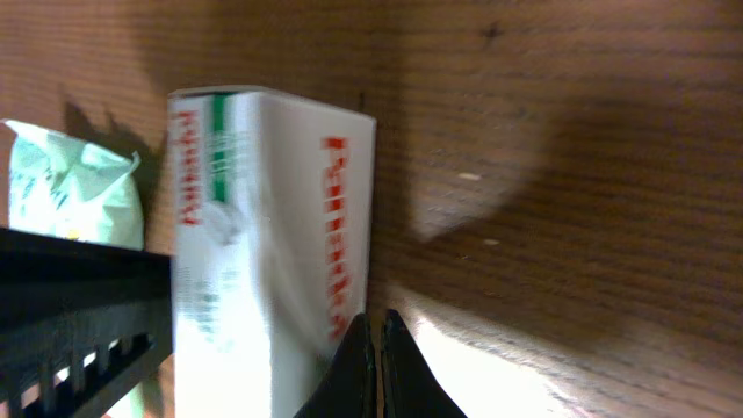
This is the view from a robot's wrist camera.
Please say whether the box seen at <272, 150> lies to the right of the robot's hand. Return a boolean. false
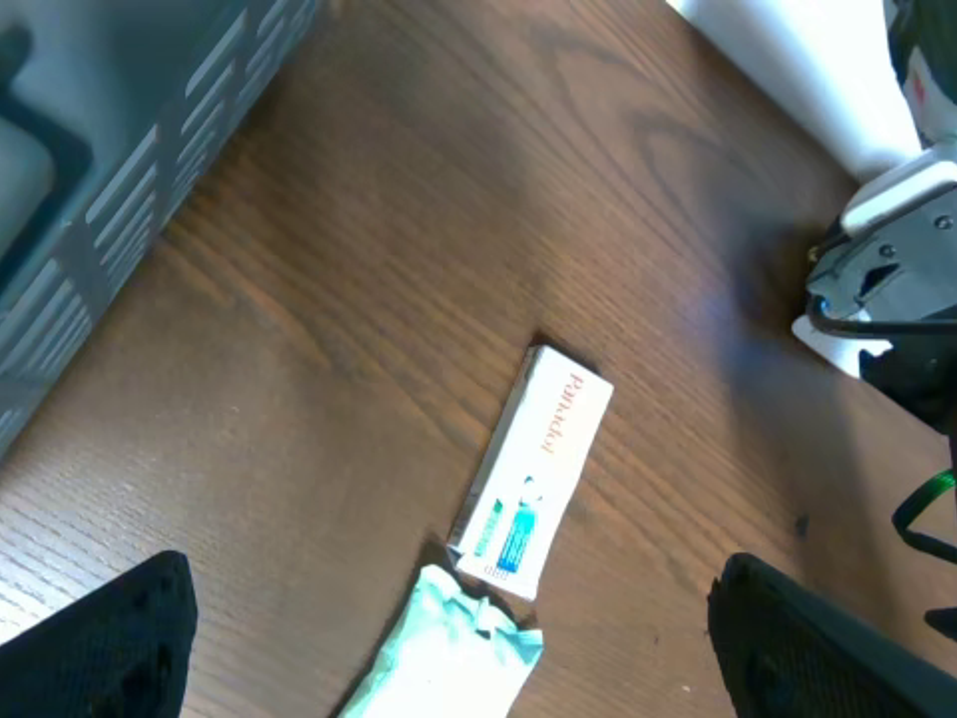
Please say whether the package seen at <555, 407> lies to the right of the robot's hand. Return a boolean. true
